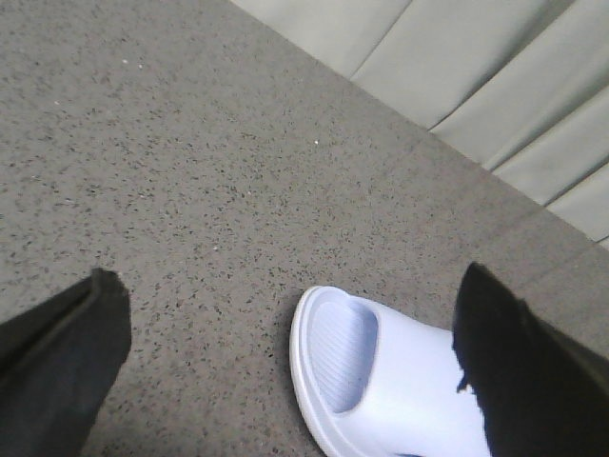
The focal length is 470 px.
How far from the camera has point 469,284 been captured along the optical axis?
0.099m

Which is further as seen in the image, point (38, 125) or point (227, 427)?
point (38, 125)

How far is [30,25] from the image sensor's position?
0.336m

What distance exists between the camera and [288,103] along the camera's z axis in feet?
1.471

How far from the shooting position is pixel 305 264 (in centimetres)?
34.2

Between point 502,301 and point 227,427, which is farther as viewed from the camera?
point 227,427

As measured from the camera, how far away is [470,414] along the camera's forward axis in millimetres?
268

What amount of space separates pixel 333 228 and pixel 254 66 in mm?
187

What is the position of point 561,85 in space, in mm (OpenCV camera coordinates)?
(271, -129, 497)

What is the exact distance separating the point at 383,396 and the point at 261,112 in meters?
0.259

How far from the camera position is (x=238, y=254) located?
1.032 feet

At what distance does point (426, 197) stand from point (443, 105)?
0.417ft

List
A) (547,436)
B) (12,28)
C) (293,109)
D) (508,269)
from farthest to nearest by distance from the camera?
(508,269) > (293,109) > (12,28) > (547,436)

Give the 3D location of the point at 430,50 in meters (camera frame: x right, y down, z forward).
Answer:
(0.133, -0.166, 0.498)

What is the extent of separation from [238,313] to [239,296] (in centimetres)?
1.2

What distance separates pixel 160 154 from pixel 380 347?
0.196 meters

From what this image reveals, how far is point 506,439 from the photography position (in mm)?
83

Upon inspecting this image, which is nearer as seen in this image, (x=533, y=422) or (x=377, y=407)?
(x=533, y=422)

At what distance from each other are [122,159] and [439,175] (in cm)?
34.2

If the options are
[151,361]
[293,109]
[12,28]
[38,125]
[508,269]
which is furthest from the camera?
[508,269]

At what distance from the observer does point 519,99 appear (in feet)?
1.680

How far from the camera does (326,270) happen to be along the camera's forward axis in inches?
13.72

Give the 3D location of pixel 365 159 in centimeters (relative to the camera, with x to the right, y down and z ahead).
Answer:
(6.0, -4.8, 46.3)
